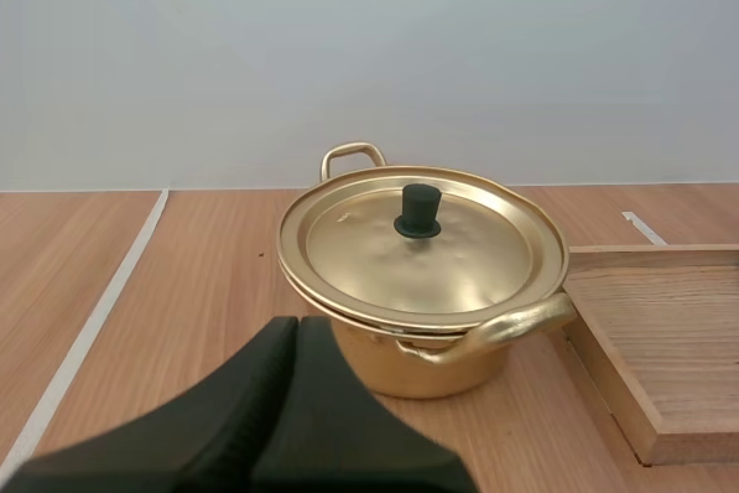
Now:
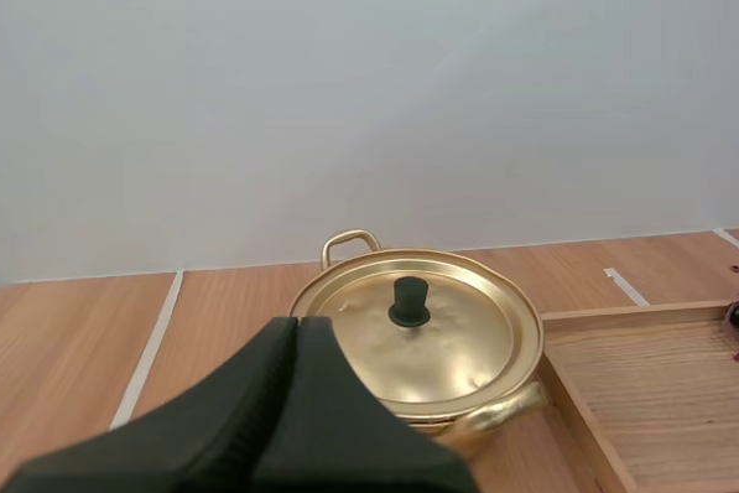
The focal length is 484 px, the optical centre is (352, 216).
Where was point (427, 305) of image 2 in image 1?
[438, 218]
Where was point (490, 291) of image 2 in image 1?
[508, 212]
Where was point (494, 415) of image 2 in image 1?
[514, 325]
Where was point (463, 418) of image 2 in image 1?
[477, 328]
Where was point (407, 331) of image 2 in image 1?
[414, 242]
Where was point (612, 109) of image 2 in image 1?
[648, 35]
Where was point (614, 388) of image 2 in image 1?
[634, 325]
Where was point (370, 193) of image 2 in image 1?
[376, 115]
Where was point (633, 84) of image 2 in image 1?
[675, 7]
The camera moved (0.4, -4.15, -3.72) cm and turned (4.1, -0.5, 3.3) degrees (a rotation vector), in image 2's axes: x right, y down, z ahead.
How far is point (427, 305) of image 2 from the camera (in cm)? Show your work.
Same point in image 1: (438, 218)
Lens distortion: small
With the camera's turn undone = (438, 218) rotated by (-4.1, 0.5, -3.3) degrees = (444, 248)
Shift in y = 248 − 305 = -57 px
Pixels from centre = 248 − 216 = 32 px
Depth = (focal length × move down − pixels from centre × move ahead) ÷ shift = (484 × (-4.15) − 32 × (-3.72)) ÷ (-57) = (-2008.6 − (-119.04)) ÷ (-57) = -1889.56 ÷ (-57) = 33.2 cm
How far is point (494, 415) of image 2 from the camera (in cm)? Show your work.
Same point in image 1: (514, 325)
Lens distortion: small
With the camera's turn undone = (514, 325) rotated by (-4.1, 0.5, -3.3) degrees = (529, 352)
Shift in y = 352 − 415 = -63 px
Pixels from centre = 352 − 216 = 136 px
Depth = (focal length × move down − pixels from centre × move ahead) ÷ shift = (484 × (-4.15) − 136 × (-3.72)) ÷ (-63) = (-2008.6 − (-505.92)) ÷ (-63) = -1502.68 ÷ (-63) = 23.9 cm
